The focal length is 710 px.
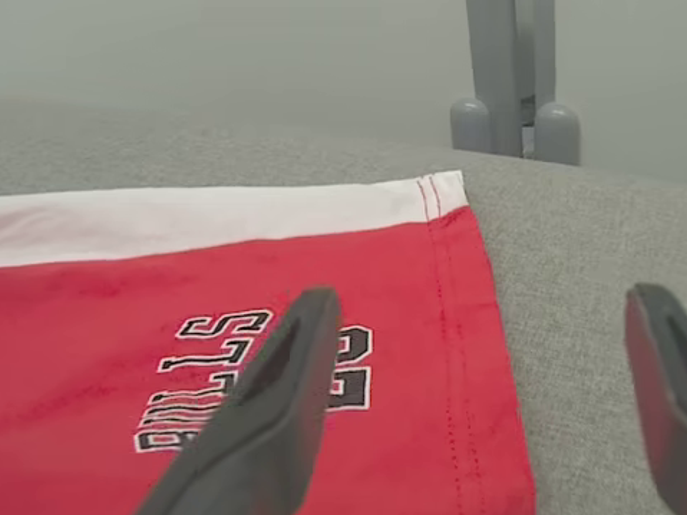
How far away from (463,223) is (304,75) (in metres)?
0.462

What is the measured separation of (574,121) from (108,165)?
1.241 feet

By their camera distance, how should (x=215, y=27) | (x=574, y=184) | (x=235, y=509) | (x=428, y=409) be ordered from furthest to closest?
(x=215, y=27), (x=574, y=184), (x=428, y=409), (x=235, y=509)

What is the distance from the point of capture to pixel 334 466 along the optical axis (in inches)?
6.91

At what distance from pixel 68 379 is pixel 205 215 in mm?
78

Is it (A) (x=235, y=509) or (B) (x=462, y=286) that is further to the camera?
(B) (x=462, y=286)

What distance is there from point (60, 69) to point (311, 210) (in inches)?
27.33

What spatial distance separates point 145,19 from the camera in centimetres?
73.9

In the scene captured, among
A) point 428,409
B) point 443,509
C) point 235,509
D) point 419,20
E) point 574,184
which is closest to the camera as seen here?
point 235,509

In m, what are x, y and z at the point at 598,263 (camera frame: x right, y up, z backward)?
(0.090, -0.002, -0.239)

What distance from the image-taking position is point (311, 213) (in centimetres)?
27.0

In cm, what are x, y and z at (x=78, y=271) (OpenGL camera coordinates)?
(-8.8, -0.5, -25.8)

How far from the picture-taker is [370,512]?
0.164 m

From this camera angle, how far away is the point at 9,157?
38.4 cm

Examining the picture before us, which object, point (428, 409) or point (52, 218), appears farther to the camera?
point (52, 218)

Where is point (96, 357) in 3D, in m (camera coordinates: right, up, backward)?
(-0.072, -0.030, -0.225)

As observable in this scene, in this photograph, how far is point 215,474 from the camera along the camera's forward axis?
0.255ft

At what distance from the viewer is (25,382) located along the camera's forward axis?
0.220 metres

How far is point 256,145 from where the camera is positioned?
1.176 ft

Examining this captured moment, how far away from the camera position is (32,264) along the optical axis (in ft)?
0.868

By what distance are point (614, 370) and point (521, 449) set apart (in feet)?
0.150

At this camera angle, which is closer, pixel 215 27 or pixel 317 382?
pixel 317 382

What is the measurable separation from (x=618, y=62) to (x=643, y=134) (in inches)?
2.61
